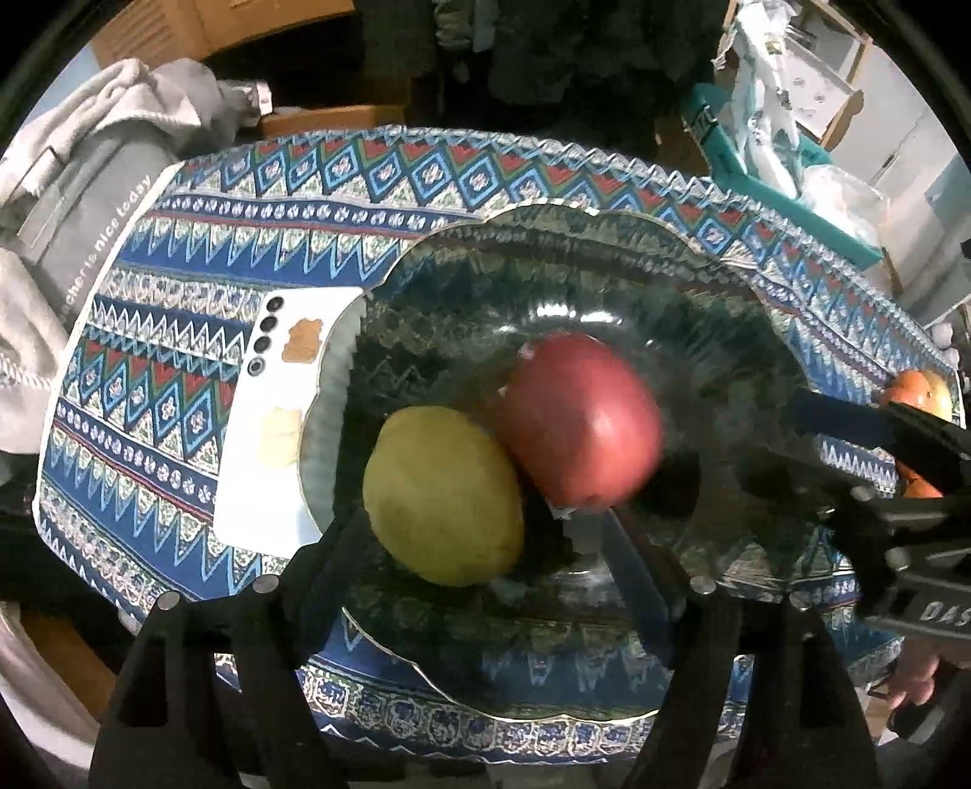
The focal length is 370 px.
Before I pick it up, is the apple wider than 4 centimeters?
Yes.
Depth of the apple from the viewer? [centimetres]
About 12.3 centimeters.
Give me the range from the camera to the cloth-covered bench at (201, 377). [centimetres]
About 19.3 centimeters.
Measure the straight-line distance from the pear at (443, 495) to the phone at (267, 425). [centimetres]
About 12.1 centimeters.
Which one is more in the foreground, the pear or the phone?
The pear.
